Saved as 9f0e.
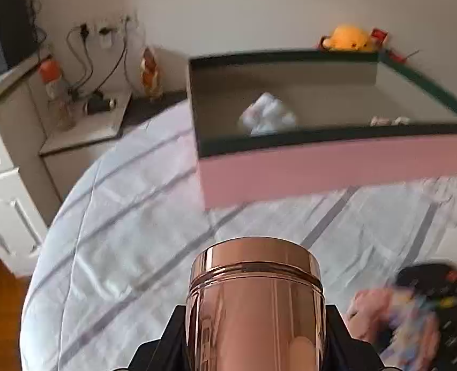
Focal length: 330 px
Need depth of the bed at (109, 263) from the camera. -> 8.4 inches
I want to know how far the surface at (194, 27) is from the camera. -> 47.4 inches
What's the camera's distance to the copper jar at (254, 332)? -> 3.2 inches
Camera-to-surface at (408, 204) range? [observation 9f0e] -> 9.5 inches
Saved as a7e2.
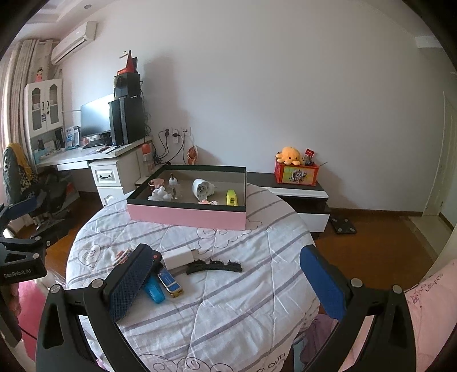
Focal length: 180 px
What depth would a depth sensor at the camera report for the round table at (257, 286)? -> 9.6 inches
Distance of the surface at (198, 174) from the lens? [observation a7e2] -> 22.4 inches
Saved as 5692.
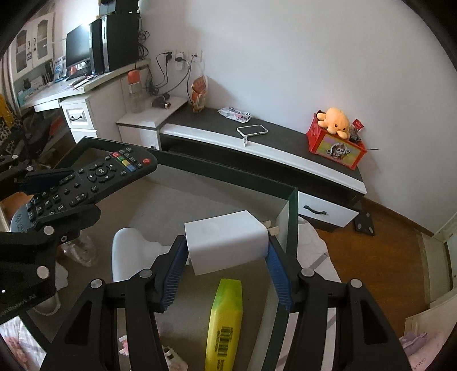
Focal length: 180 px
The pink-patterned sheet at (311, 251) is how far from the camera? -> 7.0 inches
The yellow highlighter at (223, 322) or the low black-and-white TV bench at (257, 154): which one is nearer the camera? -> The yellow highlighter
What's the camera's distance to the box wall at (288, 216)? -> 6.2 inches
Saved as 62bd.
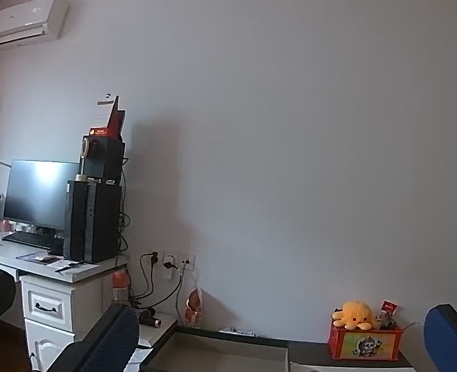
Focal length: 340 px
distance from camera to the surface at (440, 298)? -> 59.2 inches
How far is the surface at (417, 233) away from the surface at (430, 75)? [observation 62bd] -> 35.8 inches
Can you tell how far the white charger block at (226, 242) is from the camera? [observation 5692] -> 3.8 inches
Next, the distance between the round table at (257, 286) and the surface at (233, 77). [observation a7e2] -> 55.4 inches
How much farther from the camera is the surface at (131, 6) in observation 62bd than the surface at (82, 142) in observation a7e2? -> 18.2 inches
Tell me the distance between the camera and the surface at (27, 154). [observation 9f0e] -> 36.2 inches
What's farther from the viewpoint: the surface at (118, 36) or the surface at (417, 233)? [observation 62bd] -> The surface at (118, 36)
